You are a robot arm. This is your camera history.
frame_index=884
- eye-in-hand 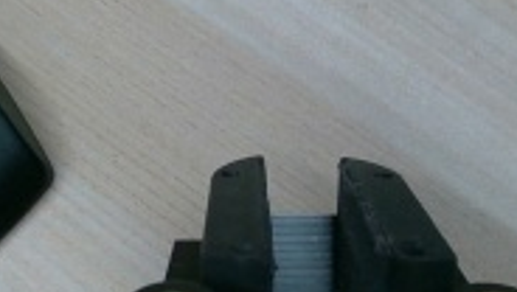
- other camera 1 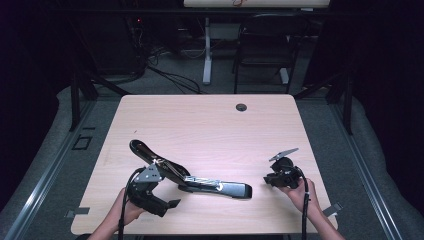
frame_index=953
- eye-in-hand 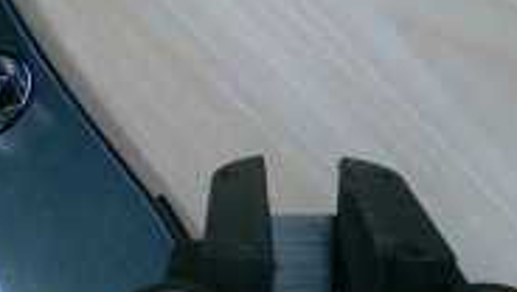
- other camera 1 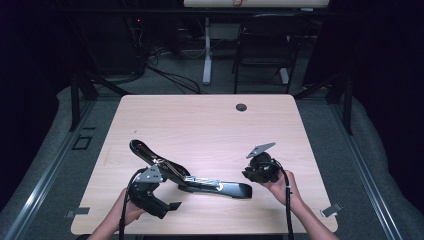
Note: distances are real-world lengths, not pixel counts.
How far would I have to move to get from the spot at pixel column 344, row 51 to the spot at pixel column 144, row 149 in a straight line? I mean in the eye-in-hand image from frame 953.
Close to 2.5 in.
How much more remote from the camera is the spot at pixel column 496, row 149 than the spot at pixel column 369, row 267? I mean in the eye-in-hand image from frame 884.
It's 2.0 in deeper.
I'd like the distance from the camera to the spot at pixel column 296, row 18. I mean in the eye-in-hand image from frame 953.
About 7.1 in.
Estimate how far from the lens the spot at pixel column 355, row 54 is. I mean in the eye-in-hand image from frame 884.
Around 5.4 in.
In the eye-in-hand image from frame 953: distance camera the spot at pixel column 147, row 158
The spot at pixel column 147, row 158 sits about 6.6 in away.
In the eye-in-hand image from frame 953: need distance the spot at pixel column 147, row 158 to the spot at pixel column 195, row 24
1.7 in or so.
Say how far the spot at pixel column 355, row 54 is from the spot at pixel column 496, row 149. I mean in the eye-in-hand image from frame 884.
About 1.4 in apart.
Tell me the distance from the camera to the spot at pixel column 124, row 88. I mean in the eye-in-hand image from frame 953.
The depth is 6.9 in.
